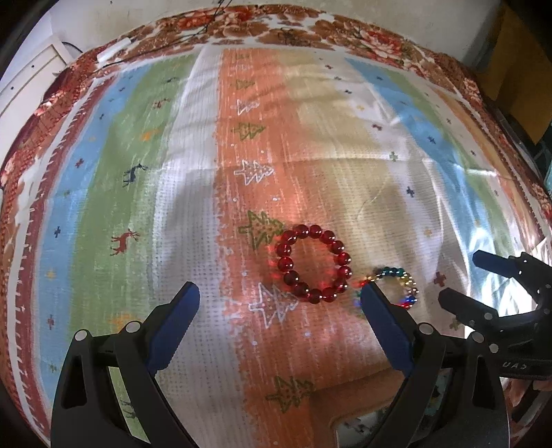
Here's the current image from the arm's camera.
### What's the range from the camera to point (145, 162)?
Around 8 in.

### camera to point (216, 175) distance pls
Around 8 in.

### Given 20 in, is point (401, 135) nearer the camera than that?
Yes.

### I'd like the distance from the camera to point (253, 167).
Around 9 in.

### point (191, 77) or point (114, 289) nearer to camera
Point (114, 289).

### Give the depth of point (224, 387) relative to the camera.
Around 5 in.

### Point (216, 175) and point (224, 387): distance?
Around 8 in.

